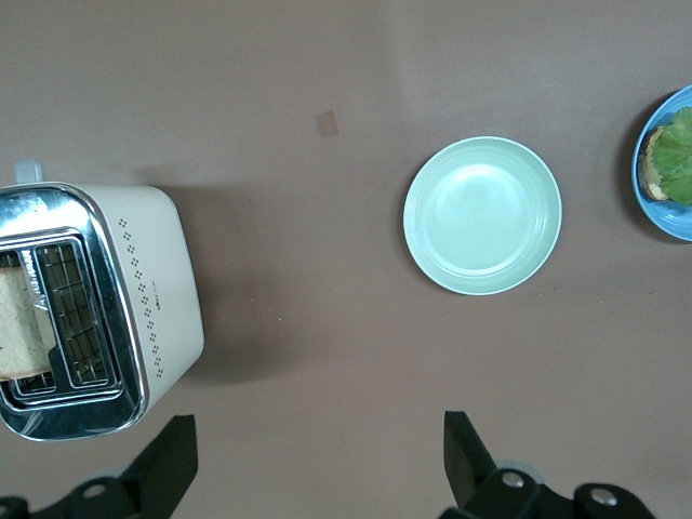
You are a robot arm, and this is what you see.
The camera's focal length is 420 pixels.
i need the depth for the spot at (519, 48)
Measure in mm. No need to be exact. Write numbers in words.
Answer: Five hundred twelve millimetres.
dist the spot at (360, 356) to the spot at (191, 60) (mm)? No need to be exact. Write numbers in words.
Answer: Four hundred forty-three millimetres.
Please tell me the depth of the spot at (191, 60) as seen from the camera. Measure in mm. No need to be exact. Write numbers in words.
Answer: Five hundred nineteen millimetres.
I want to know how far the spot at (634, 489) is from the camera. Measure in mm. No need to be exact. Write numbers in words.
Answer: Six hundred fifteen millimetres.
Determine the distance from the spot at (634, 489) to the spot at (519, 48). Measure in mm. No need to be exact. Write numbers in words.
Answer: Six hundred forty-four millimetres.
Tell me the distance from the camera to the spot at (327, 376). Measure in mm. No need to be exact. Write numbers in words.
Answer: Five hundred ninety-one millimetres.
